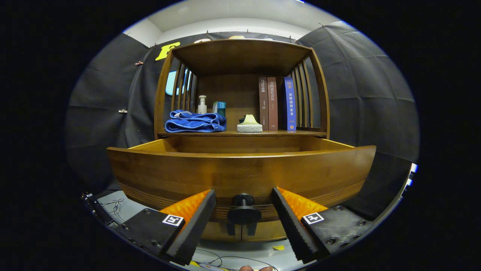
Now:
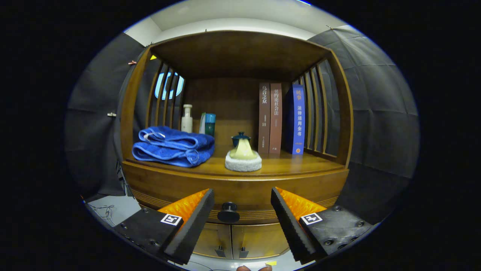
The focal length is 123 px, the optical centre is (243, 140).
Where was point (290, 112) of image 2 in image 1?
[283, 99]
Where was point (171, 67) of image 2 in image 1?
[187, 67]
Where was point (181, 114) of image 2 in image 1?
[196, 104]
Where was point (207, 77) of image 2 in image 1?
[215, 74]
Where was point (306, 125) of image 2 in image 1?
[297, 108]
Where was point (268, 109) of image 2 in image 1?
[266, 96]
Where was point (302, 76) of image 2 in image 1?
[293, 70]
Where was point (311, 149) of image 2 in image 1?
[302, 126]
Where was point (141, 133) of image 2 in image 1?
[172, 113]
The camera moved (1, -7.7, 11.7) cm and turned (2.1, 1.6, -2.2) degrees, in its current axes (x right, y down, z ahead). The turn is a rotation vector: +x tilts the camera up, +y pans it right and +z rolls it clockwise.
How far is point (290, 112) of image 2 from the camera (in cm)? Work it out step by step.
Match in image 1: (283, 99)
Lens distortion: too large to triangulate
Depth by eye ≈ 40.1 cm
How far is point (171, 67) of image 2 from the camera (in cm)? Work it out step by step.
Match in image 1: (187, 67)
Lens distortion: too large to triangulate
Depth by eye ≈ 33.8 cm
